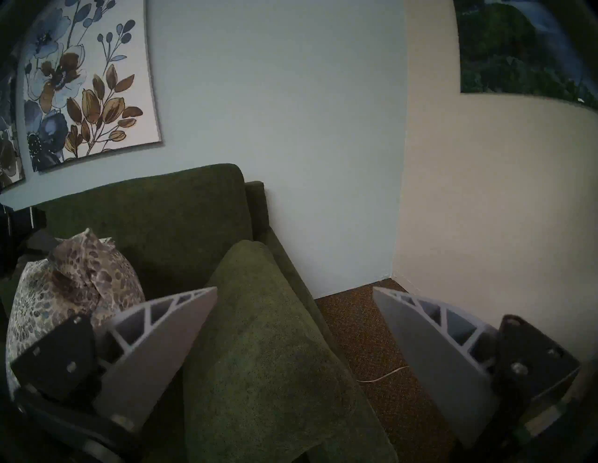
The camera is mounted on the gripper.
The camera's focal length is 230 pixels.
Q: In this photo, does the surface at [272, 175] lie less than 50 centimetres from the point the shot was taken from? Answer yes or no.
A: no
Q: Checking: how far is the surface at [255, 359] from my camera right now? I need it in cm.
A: I'd estimate 28.0 centimetres.
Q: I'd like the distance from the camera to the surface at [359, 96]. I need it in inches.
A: Its depth is about 40.9 inches.
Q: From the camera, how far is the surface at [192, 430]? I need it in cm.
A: 27.3 centimetres from the camera.
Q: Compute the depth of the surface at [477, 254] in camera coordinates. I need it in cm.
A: Roughly 91.0 centimetres from the viewpoint.
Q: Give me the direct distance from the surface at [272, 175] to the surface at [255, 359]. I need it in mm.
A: That's roughly 899 millimetres.
